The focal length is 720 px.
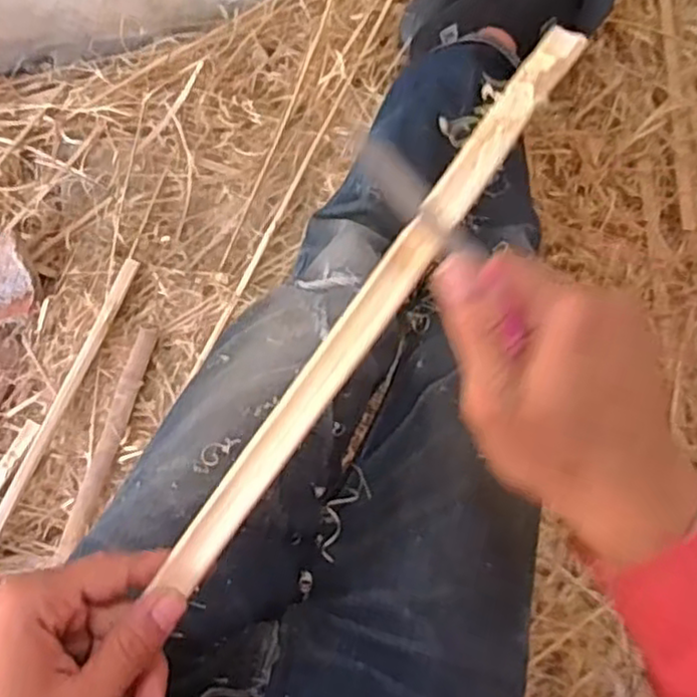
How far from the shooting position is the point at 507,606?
535mm

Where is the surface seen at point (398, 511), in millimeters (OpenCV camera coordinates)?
(34, 127, 567)

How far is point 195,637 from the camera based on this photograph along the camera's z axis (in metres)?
0.458

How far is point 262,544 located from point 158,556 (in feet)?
0.621

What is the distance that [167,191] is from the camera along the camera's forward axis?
894mm

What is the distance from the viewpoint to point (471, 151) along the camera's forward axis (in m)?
0.347

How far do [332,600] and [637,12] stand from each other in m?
0.850

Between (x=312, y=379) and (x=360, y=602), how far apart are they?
248 millimetres

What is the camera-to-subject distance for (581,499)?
32.1 centimetres

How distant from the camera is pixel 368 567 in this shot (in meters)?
0.540

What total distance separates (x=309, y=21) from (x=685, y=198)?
512 millimetres

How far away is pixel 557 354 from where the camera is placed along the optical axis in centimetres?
30.7

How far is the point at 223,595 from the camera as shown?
480 millimetres

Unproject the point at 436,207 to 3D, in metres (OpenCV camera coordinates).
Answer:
(0.038, -0.066, 0.343)

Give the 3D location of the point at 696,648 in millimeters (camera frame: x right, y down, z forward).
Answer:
(141, 125, 321)

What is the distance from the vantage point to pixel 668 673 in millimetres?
333
